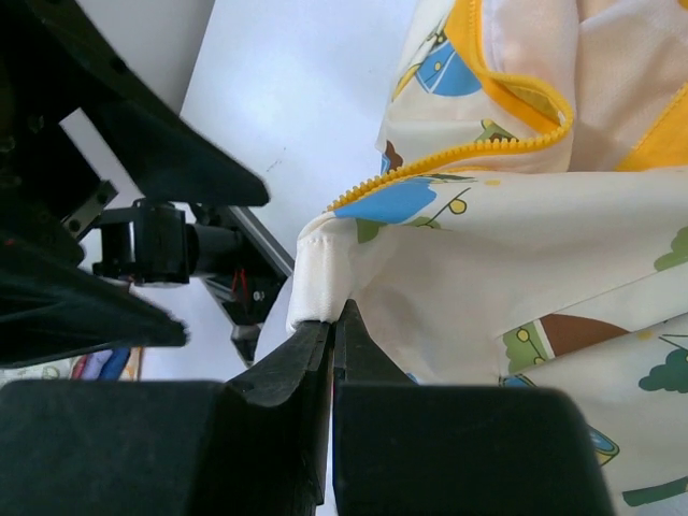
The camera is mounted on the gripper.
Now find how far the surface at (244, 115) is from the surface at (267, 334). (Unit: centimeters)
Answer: 27.1 cm
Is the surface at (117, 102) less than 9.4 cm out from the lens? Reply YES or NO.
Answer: NO
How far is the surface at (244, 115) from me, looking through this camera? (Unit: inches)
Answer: 20.6 in
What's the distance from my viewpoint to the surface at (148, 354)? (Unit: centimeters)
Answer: 69.5 cm
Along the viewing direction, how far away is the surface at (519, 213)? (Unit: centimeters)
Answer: 16.3 cm
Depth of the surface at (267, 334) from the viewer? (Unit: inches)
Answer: 18.6 in
